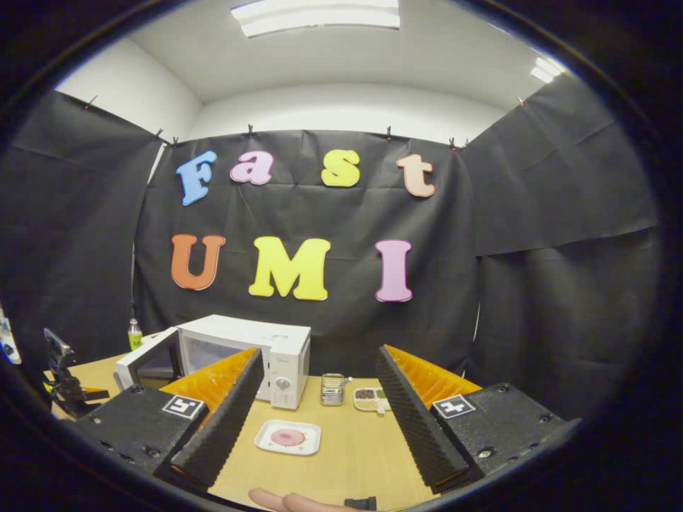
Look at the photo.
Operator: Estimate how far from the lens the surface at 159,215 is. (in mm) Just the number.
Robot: 910
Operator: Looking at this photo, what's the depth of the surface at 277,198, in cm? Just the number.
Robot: 102.6
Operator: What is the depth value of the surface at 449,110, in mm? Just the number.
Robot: 1341
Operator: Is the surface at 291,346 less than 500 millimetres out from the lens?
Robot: No
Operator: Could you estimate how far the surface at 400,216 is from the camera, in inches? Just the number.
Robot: 40.2
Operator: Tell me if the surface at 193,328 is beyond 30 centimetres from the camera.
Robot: Yes
